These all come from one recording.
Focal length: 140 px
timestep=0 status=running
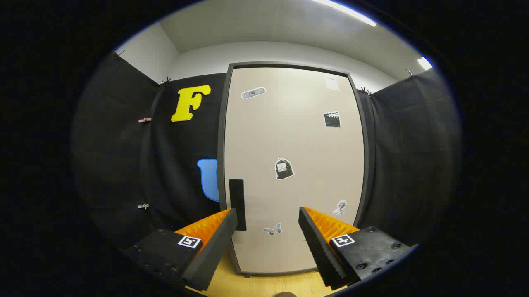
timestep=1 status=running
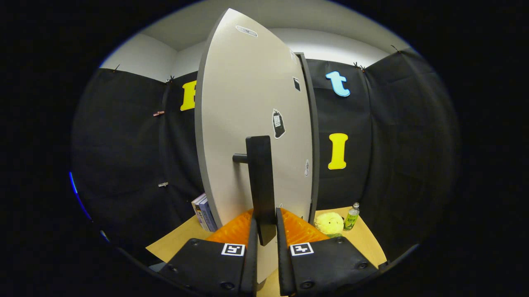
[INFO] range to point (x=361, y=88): 82 cm
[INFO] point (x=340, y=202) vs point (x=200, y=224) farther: point (x=340, y=202)
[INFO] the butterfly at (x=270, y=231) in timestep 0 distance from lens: 28 cm
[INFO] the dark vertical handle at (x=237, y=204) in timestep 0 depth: 28 cm
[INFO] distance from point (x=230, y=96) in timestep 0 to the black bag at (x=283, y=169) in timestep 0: 23 cm
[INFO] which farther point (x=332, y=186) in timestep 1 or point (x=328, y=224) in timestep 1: point (x=332, y=186) in timestep 1
